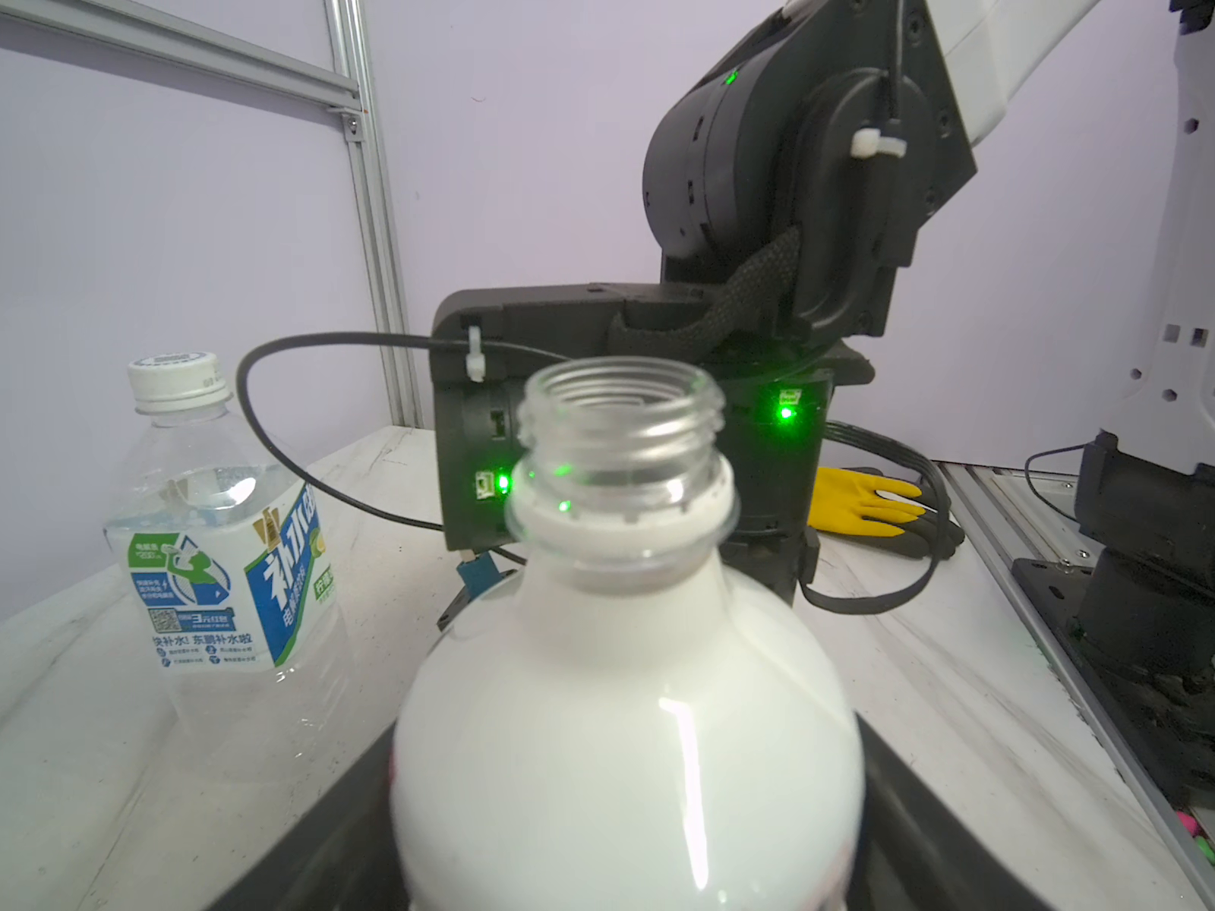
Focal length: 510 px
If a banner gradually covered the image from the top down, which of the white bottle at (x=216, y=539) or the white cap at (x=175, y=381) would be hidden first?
The white cap.
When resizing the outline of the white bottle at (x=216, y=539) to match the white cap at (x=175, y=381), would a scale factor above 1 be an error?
Yes.
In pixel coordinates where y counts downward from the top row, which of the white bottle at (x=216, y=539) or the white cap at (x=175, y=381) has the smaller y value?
The white cap.
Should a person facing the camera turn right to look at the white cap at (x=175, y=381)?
Yes.
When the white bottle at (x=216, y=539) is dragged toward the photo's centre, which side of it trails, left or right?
Left.
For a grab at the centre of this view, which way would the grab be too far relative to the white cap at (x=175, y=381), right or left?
Right.
